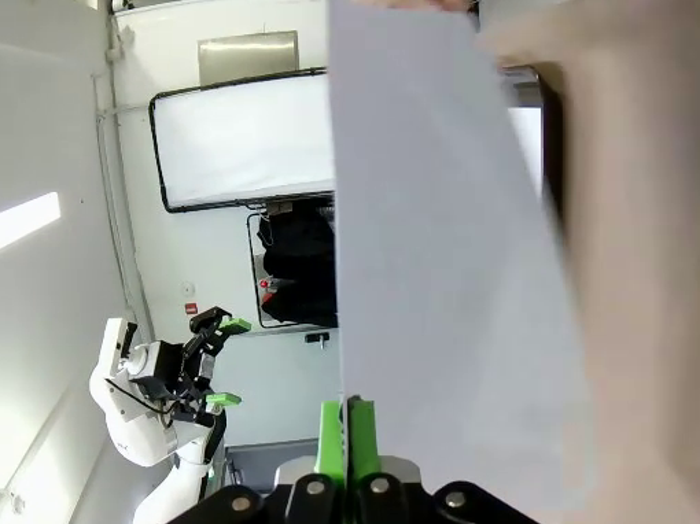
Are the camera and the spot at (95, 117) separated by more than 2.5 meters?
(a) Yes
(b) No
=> (a) Yes
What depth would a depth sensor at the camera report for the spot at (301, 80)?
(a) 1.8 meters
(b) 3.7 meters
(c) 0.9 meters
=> (b) 3.7 meters
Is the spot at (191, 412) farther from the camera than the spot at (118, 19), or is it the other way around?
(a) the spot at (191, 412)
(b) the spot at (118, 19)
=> (b) the spot at (118, 19)
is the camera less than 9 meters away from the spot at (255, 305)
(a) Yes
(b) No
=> (a) Yes
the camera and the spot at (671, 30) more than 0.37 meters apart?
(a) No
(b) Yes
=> (a) No
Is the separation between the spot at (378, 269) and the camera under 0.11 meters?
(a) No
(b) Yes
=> (a) No
